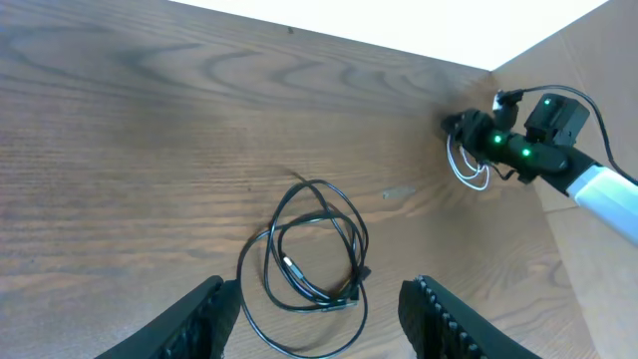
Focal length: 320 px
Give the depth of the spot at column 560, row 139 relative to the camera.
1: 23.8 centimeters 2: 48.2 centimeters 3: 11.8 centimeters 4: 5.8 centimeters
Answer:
2
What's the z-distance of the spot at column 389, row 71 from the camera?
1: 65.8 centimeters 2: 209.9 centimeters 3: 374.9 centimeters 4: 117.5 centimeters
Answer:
1
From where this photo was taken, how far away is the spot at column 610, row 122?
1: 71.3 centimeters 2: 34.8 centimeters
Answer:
1
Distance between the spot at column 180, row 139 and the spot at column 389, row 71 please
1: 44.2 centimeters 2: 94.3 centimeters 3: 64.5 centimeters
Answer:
1
